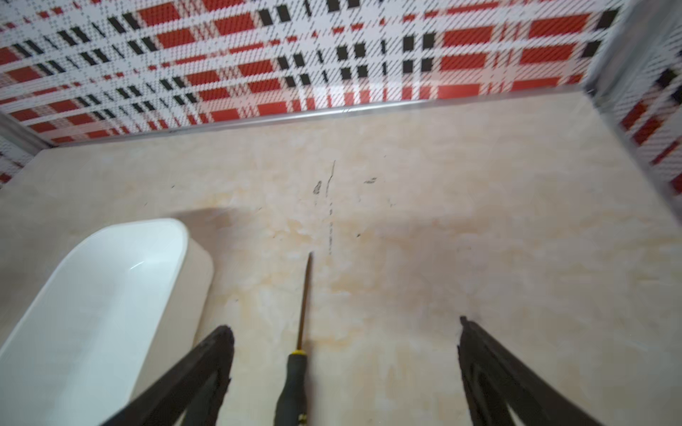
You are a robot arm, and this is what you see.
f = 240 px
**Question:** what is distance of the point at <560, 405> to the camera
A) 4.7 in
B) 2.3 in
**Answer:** B

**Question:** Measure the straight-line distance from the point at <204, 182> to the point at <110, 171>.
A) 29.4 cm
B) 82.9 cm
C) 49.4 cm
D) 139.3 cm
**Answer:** A

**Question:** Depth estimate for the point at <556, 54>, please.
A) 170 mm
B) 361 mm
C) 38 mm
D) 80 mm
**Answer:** B

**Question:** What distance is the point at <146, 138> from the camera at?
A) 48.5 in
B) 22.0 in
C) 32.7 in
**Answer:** B

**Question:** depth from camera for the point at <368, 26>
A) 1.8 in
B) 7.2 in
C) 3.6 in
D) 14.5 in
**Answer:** D

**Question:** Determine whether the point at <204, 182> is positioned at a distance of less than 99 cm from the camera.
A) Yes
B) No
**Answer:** A

